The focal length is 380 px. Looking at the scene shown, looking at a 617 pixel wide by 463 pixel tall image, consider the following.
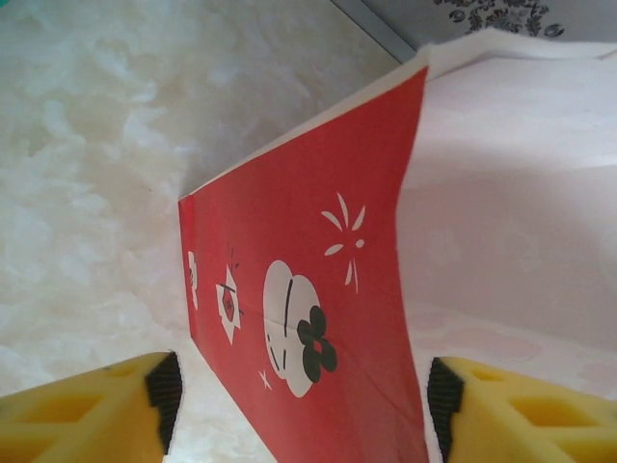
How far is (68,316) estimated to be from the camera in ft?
0.866

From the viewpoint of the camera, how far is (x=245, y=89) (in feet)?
1.017

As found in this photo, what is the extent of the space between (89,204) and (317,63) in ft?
0.728

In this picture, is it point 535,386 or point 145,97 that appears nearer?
point 535,386

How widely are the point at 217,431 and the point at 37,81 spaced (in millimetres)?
292

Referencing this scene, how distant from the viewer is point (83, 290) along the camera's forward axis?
267 millimetres

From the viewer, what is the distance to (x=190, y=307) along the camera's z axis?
0.933ft

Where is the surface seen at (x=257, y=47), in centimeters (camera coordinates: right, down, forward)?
(-3.7, -15.5, 31.3)

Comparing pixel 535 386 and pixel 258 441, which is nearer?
pixel 535 386

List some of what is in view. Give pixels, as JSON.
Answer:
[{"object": "red side panel", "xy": [319, 289]}]

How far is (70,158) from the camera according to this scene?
0.261 m

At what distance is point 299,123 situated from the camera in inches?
13.08

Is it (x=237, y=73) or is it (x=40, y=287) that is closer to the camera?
(x=40, y=287)

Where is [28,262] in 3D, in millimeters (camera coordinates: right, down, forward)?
(-184, 19, 253)

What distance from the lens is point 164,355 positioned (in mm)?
88

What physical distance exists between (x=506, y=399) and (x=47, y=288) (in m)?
0.284

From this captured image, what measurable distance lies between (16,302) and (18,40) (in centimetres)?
17.2

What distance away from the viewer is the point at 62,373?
264mm
